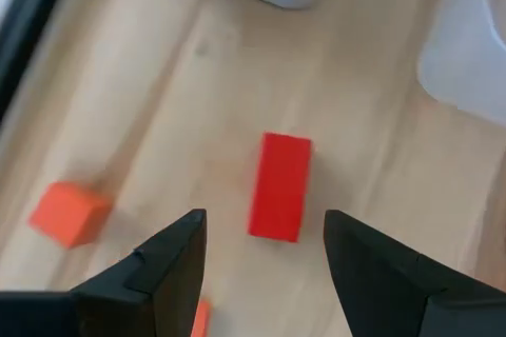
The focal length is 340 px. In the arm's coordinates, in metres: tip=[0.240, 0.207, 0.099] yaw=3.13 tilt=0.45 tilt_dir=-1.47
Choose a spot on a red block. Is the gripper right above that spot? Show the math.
Red block: pixel (276, 212)
Spot straight below the gripper: (267, 216)
Gap right in the image ≈ 0.005 m
Gap up in the image ≈ 0.002 m
Image right, in the arm's axes = (cos(yaw), sin(yaw)) = (cos(3.13), sin(3.13)) = (-1.000, 0.012)
Image up, in the arm's axes = (-sin(yaw), cos(yaw)) = (-0.012, -1.000)
Move = gap right × image right + gap up × image up = 0.005 × (-1.000, 0.012) + 0.002 × (-0.012, -1.000) = (-0.005, -0.002) m
Target = tip + move = (0.240, 0.207) + (-0.005, -0.002) = (0.235, 0.205) m
Length of the move = √((-0.005)² + (-0.002)²) = 0.005 m
Lined up (within 0.02 m)? 0.005 < 0.02, so yes
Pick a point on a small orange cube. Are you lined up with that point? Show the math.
Small orange cube: pixel (73, 211)
Spot straight below the gripper: (267, 216)
Gap right in the image ≈ -0.115 m
Gap up in the image ≈ 0.002 m
Image right, in the arm's axes = (cos(yaw), sin(yaw)) = (cos(3.13), sin(3.13)) = (-1.000, 0.012)
Image up, in the arm's axes = (-sin(yaw), cos(yaw)) = (-0.012, -1.000)
Move = gap right × image right + gap up × image up = -0.115 × (-1.000, 0.012) + 0.002 × (-0.012, -1.000) = (0.115, -0.003) m
Target = tip + move = (0.240, 0.207) + (0.115, -0.003) = (0.355, 0.204) m
Length of the move = √(0.115² + (-0.003)²) = 0.115 m
Lined up (within 0.02 m)? 0.115 ≥ 0.02, so no
